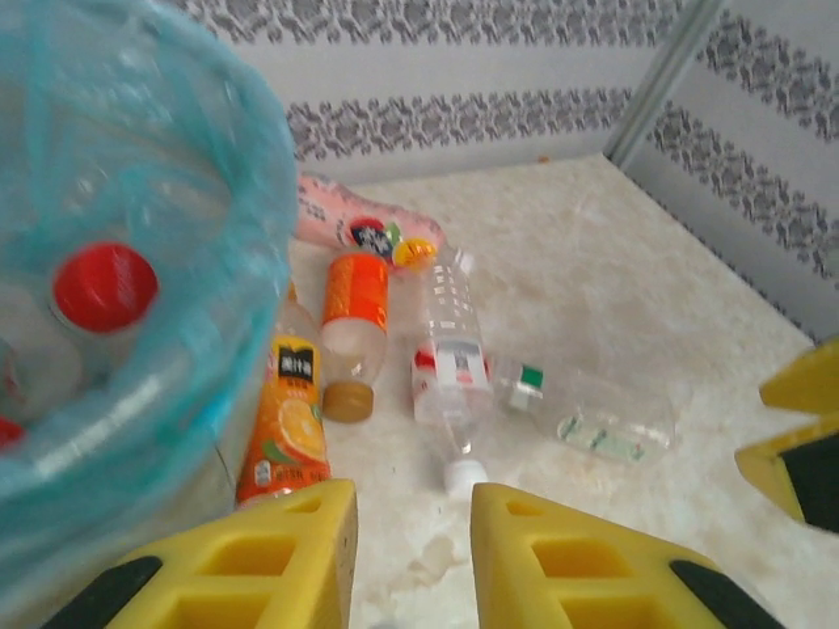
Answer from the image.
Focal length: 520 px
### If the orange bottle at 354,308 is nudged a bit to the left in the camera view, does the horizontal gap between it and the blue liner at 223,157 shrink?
yes

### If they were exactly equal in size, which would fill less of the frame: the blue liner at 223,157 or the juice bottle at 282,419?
the juice bottle

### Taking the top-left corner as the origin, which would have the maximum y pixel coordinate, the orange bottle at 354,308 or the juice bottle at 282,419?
the juice bottle

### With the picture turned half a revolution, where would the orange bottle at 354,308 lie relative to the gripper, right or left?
right

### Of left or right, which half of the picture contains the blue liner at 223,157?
left

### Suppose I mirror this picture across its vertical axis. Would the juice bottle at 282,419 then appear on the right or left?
right

